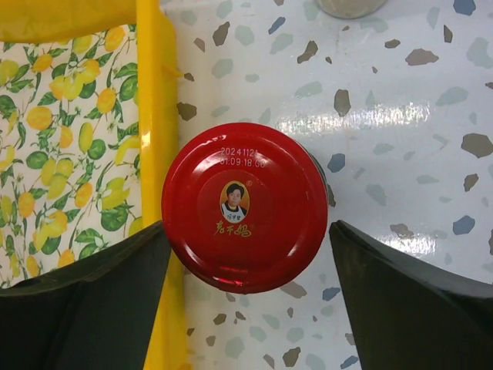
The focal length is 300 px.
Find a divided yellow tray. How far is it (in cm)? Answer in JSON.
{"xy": [28, 21], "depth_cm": 25.2}
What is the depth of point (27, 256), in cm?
26.0
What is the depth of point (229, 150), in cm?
11.1
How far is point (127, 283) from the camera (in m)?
0.101
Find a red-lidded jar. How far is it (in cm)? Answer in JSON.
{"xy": [245, 208], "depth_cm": 11.2}
